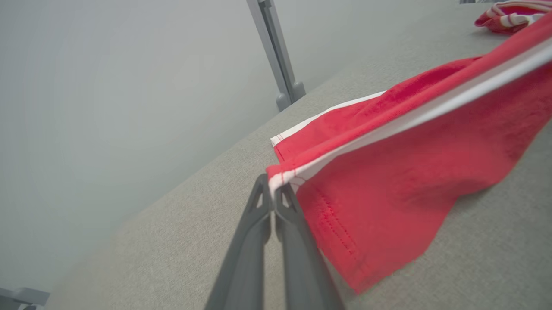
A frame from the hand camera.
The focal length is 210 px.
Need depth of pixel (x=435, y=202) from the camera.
18.9 cm

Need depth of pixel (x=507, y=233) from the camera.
16.6 cm

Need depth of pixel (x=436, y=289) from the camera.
16.0 cm

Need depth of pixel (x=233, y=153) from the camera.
37.2 cm

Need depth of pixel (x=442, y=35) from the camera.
39.6 cm

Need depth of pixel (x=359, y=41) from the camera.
74.1 cm

